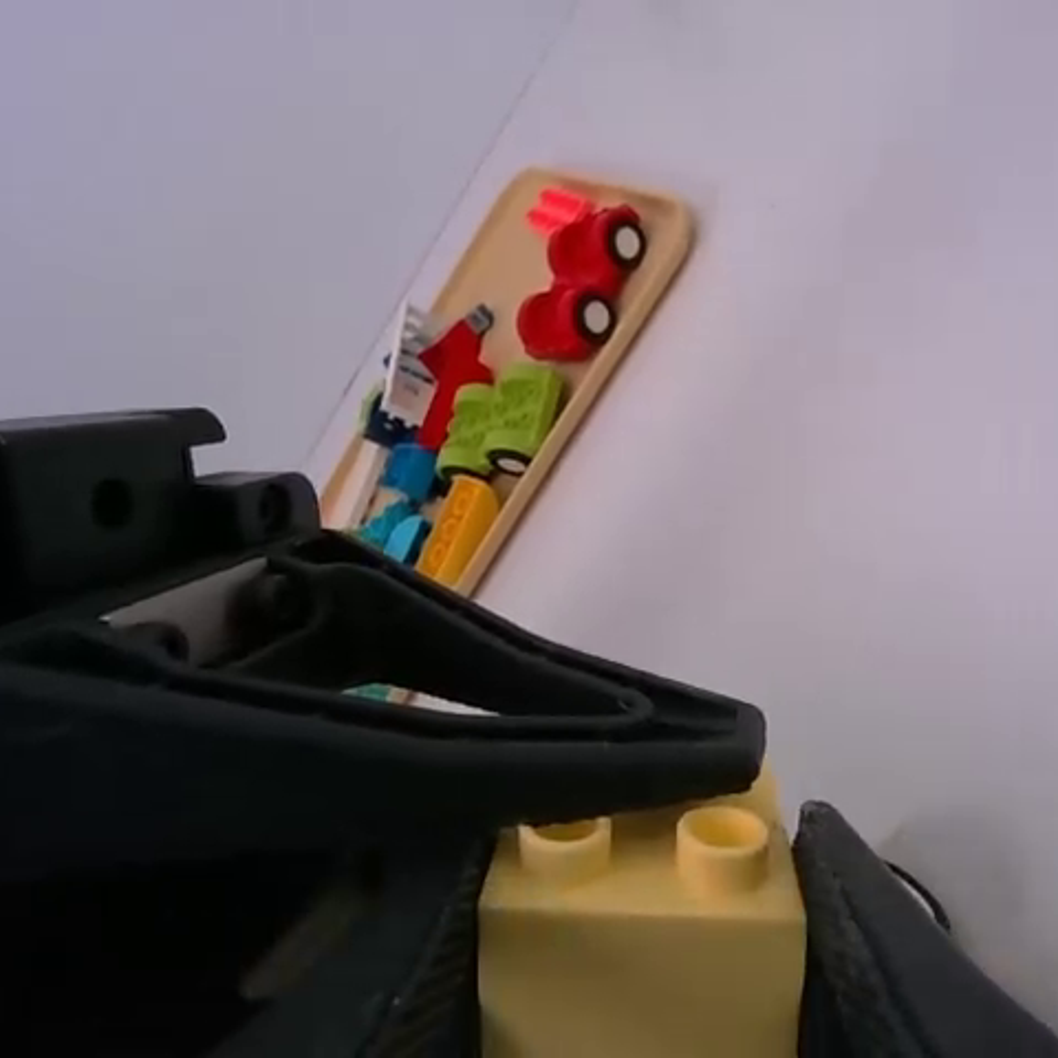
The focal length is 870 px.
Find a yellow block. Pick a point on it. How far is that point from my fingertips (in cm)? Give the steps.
Where the fingertips would meet: pixel (639, 856), depth ≈ 9.5 cm
Yellow block: pixel (642, 935), depth ≈ 7.8 cm
Forward = object depth - fingertip depth = 7.8 - 9.5 = -1.7 cm
Right of the fingertips ≈ 0.0 cm
Down from the fingertips ≈ 0.1 cm
Distance = √(forward² + right² + down²) = √((-1.7)² + 0.0² + 0.1²) = 1.7 cm
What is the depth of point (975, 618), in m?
0.271
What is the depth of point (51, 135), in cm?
61.5
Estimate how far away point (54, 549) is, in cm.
11.6
